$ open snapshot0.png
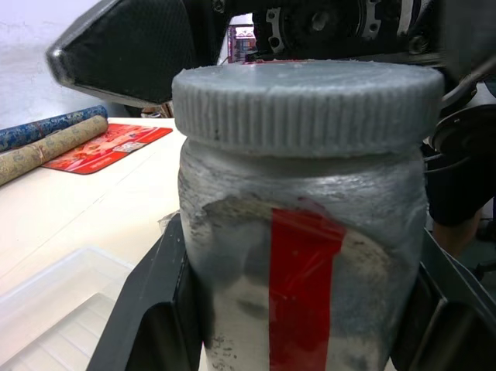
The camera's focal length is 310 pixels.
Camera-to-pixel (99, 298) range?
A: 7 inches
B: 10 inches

B

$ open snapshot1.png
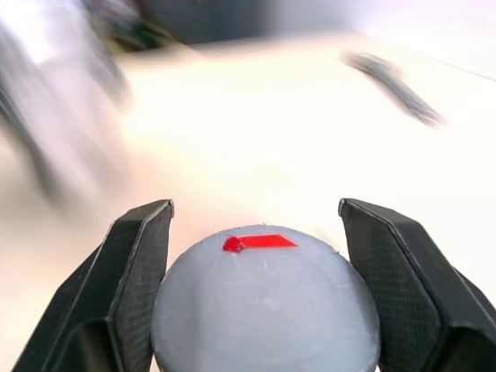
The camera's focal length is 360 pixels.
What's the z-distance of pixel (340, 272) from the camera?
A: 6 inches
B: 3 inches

B

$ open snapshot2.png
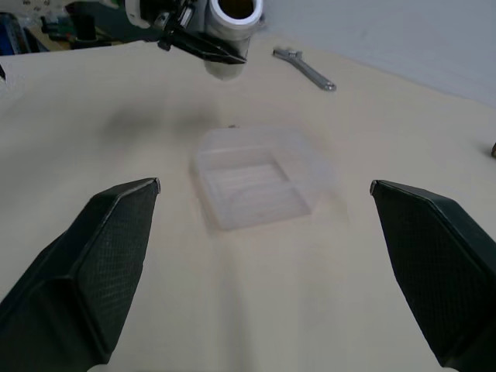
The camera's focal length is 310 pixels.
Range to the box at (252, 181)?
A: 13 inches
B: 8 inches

A

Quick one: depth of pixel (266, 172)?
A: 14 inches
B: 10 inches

A

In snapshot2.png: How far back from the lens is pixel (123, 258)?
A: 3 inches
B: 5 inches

A

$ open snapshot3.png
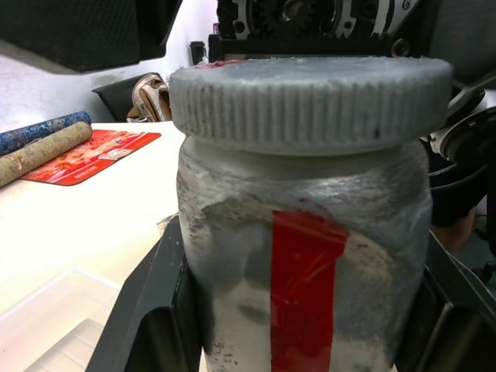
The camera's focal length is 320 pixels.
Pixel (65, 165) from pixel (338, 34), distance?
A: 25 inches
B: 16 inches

A

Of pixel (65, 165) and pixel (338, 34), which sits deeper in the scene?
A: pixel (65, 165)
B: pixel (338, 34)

A

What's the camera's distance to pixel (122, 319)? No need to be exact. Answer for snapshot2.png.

3 inches

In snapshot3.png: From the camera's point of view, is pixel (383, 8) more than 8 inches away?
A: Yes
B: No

B

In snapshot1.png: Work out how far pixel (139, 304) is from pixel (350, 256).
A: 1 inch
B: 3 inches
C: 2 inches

C

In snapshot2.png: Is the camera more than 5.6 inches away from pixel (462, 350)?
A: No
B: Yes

A

